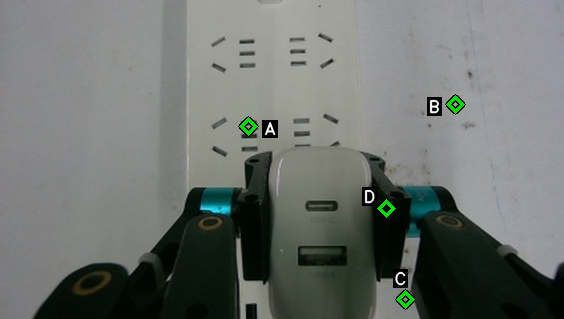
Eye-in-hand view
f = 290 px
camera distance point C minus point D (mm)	77
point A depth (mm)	139
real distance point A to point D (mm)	81
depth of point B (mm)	170
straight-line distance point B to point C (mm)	115
